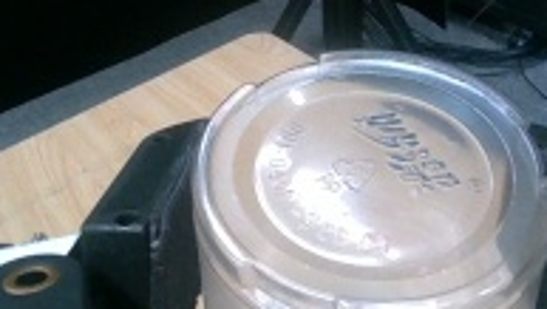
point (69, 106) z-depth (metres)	1.5
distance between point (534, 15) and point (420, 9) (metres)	0.3
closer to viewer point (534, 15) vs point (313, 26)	point (534, 15)
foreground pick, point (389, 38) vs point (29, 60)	point (29, 60)
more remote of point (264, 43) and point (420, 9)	point (420, 9)
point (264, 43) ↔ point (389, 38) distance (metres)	1.0
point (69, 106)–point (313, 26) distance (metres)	0.7
